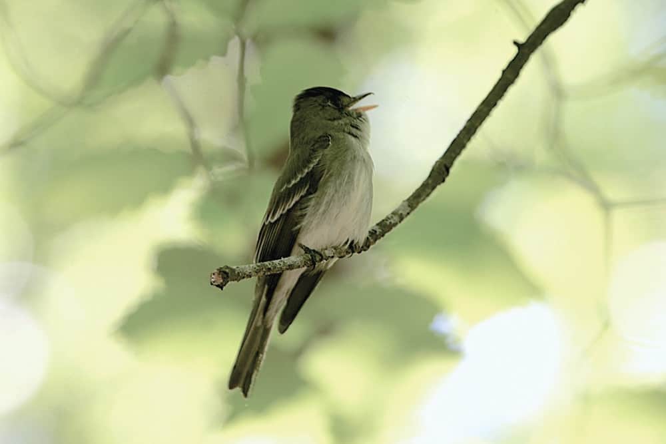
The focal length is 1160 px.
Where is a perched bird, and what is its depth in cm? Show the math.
Pixel: (309, 212)
Edges: (245, 395), (349, 97)
Size in the image = sqrt((349 - 245)^2 + (395 - 97)^2) = 316 px
Real size: about 13.5 cm
Distance from the camera = focal length * real size / size in the image = 1160 * 13.5 / 316 = 49.6 cm
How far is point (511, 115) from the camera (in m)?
0.549
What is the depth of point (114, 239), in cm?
55.3
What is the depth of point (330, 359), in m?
0.513
